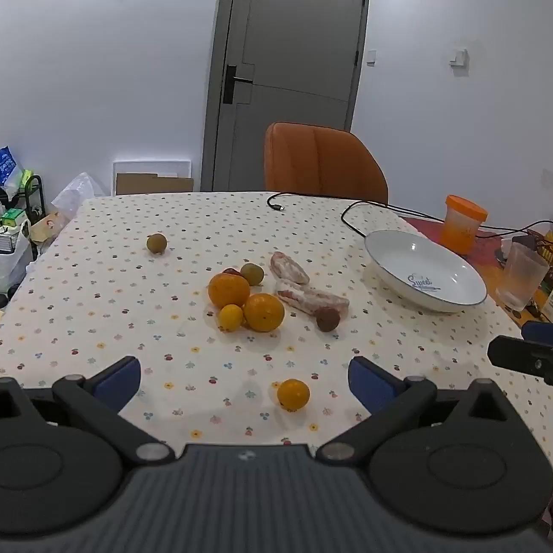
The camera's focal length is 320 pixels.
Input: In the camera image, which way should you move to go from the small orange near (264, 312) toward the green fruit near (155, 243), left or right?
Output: Left
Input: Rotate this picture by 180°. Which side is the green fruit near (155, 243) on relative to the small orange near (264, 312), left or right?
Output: Right
